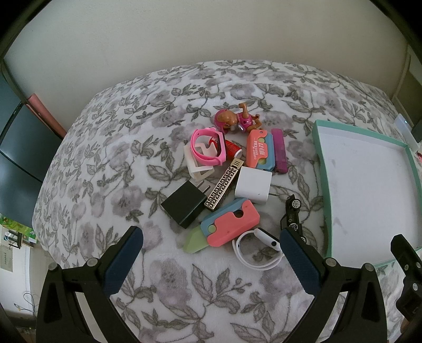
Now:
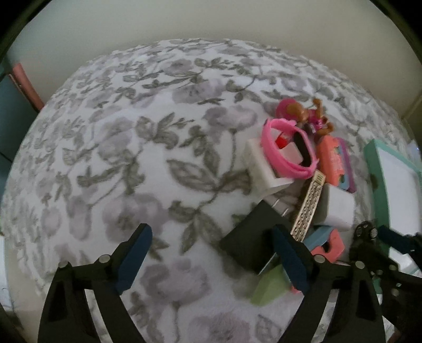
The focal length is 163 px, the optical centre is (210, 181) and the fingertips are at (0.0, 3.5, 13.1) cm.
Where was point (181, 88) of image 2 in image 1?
[158, 116]
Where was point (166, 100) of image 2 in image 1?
[149, 126]
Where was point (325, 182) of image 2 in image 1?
[242, 166]
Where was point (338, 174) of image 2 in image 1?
[257, 158]
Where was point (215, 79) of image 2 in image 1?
[179, 106]
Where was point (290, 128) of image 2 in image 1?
[212, 132]
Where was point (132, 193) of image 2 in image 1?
[127, 186]
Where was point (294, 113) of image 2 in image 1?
[222, 120]
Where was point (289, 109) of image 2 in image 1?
[218, 118]
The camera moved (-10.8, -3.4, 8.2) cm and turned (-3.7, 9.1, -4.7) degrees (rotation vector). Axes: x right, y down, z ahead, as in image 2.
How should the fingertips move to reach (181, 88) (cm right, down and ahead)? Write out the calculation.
Match in image 1: (158, 116)
Lens distortion: too large to triangulate
Depth by eye ≈ 20.2 cm
Right of the camera ≈ -4.1 cm
Down from the camera ≈ -13.3 cm
From the fingertips = (right, down, depth) − fingertips = (-4.1, -13.3, 20.2) − (0.0, 3.5, 13.1) = (-4.1, -16.8, 7.1) cm
Between the fingers? no
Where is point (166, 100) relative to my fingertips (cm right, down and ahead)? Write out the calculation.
Match in image 1: (149, 126)
Lens distortion: too large to triangulate
Depth by eye ≈ 19.9 cm
Right of the camera ≈ -6.0 cm
Down from the camera ≈ -11.3 cm
From the fingertips = (right, down, depth) − fingertips = (-6.0, -11.3, 19.9) − (0.0, 3.5, 13.1) = (-6.0, -14.8, 6.8) cm
Between the fingers? no
